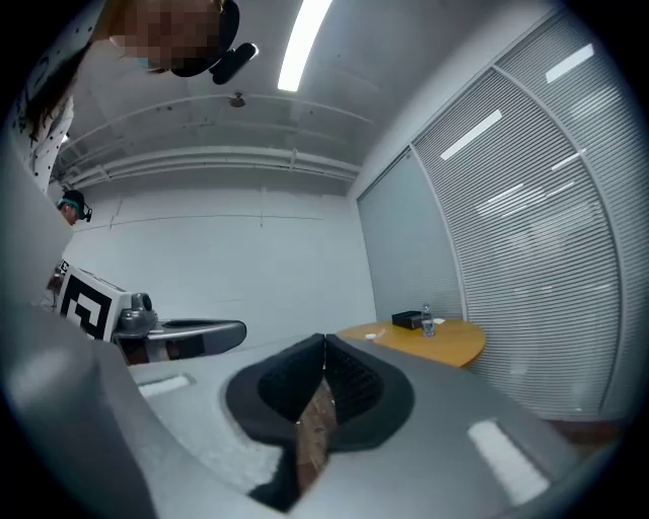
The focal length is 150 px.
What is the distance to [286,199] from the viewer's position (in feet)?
7.05

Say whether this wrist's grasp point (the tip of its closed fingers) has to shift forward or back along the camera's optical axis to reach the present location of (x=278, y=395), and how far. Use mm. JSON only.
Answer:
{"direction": "back", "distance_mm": 46}

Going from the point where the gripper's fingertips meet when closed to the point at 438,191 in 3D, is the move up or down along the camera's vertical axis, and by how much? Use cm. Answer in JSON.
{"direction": "up", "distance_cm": 62.5}

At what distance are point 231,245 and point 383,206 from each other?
6.315ft

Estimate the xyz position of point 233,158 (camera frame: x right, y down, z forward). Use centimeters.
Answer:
(-115.2, -125.4, 154.5)

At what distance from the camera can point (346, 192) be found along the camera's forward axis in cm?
251.3

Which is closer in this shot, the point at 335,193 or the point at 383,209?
the point at 383,209

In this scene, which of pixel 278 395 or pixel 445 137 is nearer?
pixel 278 395

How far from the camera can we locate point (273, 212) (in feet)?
6.64

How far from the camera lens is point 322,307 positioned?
1.89 m

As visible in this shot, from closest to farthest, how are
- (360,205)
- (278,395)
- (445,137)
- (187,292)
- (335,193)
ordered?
(278,395), (445,137), (187,292), (360,205), (335,193)

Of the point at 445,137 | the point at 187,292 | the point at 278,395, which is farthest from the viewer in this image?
the point at 187,292

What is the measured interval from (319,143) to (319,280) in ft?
7.45

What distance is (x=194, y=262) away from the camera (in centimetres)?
151.1

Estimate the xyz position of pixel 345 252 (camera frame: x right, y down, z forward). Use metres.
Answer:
(0.290, -0.079, 2.216)

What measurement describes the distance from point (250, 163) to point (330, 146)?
1.41 m

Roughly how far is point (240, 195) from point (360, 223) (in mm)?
1781

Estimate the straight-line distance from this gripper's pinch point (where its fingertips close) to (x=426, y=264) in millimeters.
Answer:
1440

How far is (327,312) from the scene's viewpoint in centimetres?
188.6

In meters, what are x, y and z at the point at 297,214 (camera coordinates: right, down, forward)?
(-0.403, -0.635, 2.137)

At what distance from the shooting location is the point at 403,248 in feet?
4.84

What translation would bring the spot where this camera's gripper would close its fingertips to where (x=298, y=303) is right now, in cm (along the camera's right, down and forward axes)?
(-32.1, 50.2, 169.8)

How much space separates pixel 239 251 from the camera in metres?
1.74

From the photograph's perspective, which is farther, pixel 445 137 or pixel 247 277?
pixel 247 277

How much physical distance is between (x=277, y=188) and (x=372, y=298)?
6.906 feet

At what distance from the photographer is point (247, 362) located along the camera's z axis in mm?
62

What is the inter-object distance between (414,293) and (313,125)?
2772mm
